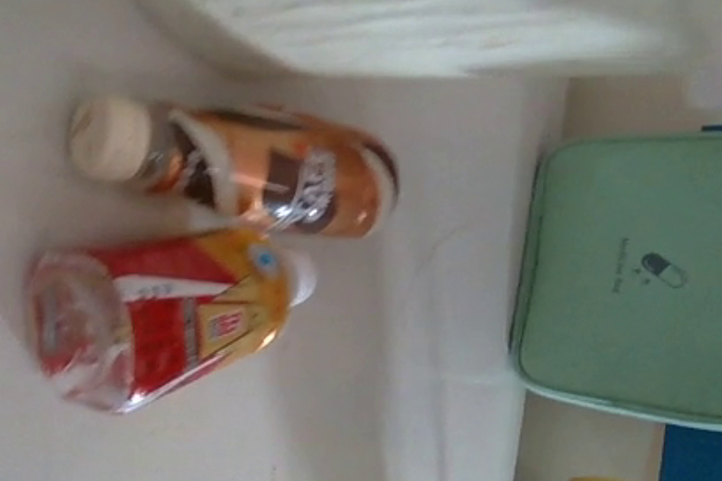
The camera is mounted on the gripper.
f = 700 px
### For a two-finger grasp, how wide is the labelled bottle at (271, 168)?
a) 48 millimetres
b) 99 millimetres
a) 48 millimetres

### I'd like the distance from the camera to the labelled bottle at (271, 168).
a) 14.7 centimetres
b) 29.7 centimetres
b) 29.7 centimetres

